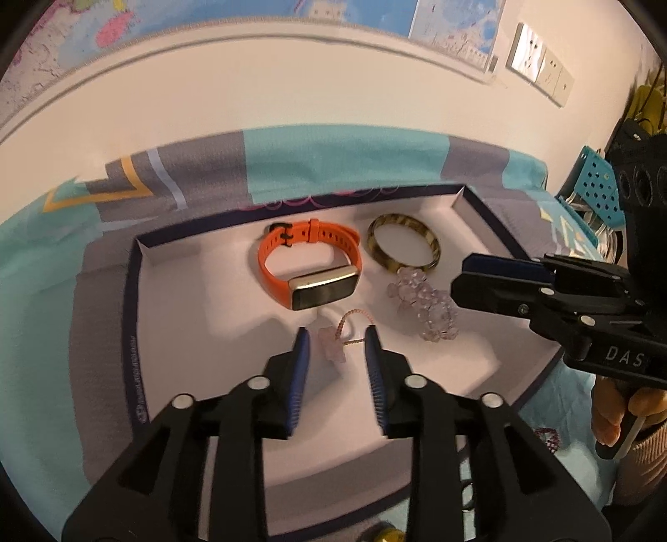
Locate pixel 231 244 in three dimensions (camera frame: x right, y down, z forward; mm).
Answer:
(-73, -17, 169)

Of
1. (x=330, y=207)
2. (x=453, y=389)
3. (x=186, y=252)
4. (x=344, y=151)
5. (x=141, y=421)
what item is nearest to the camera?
(x=141, y=421)

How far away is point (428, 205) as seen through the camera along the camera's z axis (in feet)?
0.76

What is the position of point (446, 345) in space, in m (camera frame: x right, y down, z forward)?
(0.073, 0.051, 0.154)

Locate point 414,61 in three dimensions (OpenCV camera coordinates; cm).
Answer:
(8.4, -22.1, 19.8)

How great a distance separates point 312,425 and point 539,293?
126 millimetres

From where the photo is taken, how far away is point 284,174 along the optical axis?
23.8 centimetres

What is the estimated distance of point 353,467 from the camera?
0.336 ft

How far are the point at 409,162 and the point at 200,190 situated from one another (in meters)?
0.24

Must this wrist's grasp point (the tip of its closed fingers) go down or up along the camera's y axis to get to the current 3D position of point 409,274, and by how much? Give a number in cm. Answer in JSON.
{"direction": "up", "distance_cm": 3.1}

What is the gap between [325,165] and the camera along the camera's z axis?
24.8cm

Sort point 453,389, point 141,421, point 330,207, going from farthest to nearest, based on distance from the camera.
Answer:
point 330,207 → point 453,389 → point 141,421

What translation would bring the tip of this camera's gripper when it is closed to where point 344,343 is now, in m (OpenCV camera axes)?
(0.006, 0.008, 0.013)

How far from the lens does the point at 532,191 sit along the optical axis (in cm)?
35.6

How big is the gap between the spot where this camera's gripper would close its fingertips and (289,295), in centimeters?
3.4

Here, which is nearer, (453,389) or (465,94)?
(453,389)

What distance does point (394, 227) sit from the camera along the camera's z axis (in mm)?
213

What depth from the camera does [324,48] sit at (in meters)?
0.17

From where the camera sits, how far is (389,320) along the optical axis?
15.9 cm

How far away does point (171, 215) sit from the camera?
5.87 inches

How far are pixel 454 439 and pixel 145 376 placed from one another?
0.14 meters

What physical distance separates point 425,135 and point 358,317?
0.810 feet

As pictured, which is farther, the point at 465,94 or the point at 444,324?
the point at 465,94

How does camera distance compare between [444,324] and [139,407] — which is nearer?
[139,407]

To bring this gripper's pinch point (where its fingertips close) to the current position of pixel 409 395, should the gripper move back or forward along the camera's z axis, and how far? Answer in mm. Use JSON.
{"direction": "back", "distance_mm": 58}

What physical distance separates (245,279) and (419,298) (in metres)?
0.11

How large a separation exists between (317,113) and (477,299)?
22.0 cm
